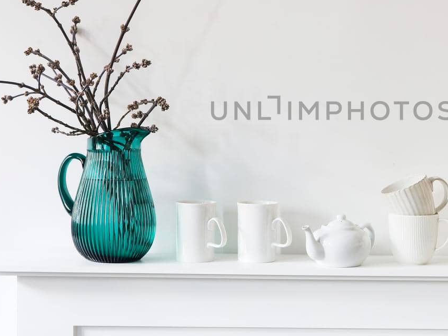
<question>Determine the length of the teal glass pitcher.</question>
<answer>My estimate is 22 cm.</answer>
<question>Can I get the width of the teal glass pitcher?</question>
<answer>About 15 cm, judging by the image.</answer>
